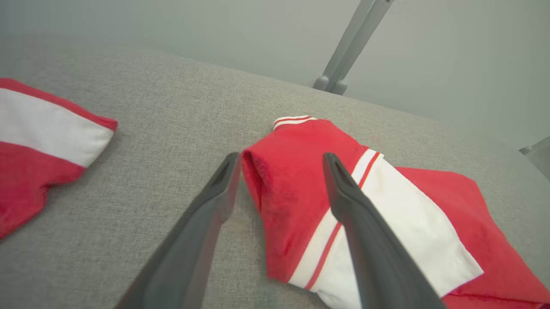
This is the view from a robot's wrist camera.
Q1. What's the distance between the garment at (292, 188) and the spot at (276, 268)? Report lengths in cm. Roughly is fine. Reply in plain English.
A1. I'd say 6 cm.

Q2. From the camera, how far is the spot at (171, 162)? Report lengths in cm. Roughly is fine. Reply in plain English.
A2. 18 cm from the camera.

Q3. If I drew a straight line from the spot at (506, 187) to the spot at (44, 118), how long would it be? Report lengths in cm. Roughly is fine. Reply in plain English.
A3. Best guess: 57 cm.

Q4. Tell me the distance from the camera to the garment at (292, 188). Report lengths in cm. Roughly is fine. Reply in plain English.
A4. It's about 14 cm away.

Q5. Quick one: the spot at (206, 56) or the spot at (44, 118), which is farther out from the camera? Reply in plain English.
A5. The spot at (206, 56).

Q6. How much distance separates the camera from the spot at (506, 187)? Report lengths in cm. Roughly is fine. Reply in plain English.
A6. Close to 32 cm.

